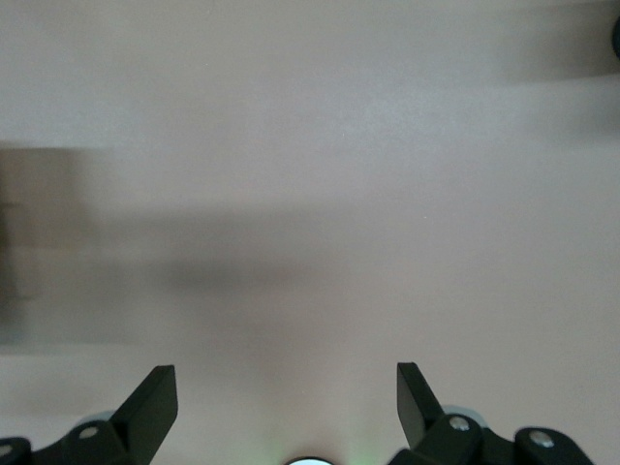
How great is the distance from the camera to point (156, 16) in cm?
56.7

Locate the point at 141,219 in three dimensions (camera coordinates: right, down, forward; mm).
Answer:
(-289, -25, 633)

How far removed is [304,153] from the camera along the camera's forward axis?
593mm

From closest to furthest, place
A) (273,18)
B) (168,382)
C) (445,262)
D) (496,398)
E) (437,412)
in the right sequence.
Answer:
(437,412), (168,382), (273,18), (445,262), (496,398)

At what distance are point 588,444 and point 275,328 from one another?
0.591 metres

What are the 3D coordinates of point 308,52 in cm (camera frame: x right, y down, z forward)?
(-0.6, -27.4, 56.3)

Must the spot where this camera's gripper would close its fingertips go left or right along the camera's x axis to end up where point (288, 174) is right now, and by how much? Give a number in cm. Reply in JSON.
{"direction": "left", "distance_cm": 2.8}

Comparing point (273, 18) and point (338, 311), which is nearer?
point (273, 18)

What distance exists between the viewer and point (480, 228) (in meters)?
0.597

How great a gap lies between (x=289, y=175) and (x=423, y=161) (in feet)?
0.697

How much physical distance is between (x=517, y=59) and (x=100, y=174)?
0.678 meters

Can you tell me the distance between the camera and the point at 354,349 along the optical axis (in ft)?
2.145

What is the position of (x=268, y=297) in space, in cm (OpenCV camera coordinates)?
(-7.5, 11.0, 64.5)

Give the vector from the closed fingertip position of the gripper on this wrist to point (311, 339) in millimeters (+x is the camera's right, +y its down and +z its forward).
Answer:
(9, 125, 492)

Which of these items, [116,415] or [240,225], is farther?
[240,225]

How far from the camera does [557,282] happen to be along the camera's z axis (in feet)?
1.988

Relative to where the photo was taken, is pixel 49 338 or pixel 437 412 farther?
pixel 49 338

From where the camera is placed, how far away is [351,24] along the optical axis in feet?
1.807

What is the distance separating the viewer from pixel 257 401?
68.8cm

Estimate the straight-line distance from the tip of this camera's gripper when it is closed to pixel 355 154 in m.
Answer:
0.469

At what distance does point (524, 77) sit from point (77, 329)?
86.1 centimetres

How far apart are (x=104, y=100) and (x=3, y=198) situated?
255 mm

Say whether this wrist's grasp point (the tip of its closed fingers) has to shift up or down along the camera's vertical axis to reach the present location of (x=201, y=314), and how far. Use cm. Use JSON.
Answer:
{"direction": "down", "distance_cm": 8.2}

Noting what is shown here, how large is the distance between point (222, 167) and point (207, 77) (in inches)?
5.49

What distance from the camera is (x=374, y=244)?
24.18 inches

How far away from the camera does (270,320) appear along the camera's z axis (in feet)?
2.144

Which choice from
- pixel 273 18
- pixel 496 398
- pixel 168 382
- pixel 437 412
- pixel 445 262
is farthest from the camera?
pixel 496 398
